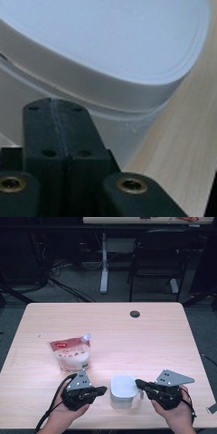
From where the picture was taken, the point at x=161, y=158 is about 25.0 cm away.
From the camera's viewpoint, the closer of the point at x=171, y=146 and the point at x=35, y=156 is the point at x=35, y=156.
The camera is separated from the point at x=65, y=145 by 8.9 cm.
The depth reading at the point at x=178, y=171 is 24.8 cm.
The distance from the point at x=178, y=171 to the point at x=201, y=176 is 1.6 cm.
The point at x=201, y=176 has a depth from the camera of 25.1 cm.
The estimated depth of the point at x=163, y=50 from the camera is 13.1 cm.
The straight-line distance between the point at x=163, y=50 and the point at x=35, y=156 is 6.7 cm.
